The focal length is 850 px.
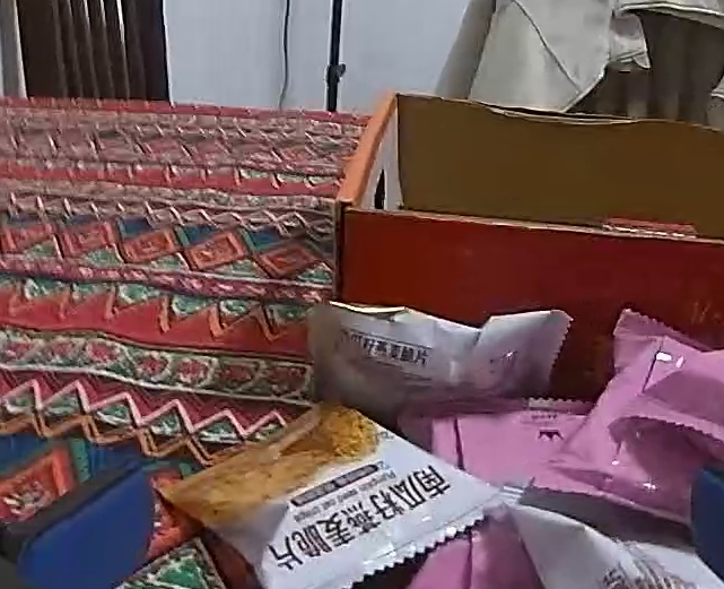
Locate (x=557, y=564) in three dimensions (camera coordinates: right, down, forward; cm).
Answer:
(4.1, 5.8, 17.2)

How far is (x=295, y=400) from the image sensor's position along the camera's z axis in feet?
0.967

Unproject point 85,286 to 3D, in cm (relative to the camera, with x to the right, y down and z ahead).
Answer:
(-12.7, -0.3, 37.4)

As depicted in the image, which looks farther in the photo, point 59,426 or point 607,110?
point 607,110

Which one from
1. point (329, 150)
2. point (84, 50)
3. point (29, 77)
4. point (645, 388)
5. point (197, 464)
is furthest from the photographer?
point (84, 50)

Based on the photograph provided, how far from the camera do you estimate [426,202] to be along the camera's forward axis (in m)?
0.494

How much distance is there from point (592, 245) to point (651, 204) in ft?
0.794

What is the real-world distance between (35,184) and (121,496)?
43.3cm

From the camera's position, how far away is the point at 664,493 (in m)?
0.191

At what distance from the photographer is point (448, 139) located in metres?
0.479

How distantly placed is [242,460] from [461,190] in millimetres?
287

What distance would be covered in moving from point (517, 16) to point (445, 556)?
1.103 meters

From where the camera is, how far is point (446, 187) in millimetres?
489

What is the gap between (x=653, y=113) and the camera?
123.2 cm

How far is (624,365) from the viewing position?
0.834 feet

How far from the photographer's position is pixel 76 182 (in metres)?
0.523

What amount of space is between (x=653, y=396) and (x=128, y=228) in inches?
12.33

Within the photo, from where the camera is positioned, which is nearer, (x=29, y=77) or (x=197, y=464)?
(x=197, y=464)

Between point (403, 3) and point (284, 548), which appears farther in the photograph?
point (403, 3)

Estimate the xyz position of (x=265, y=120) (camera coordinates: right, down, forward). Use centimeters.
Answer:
(-8.2, -14.5, 69.8)

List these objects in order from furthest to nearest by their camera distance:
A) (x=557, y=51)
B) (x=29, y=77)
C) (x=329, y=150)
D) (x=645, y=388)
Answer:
(x=557, y=51) > (x=29, y=77) > (x=329, y=150) > (x=645, y=388)

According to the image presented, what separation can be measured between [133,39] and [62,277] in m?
0.848

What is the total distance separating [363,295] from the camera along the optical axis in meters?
0.280
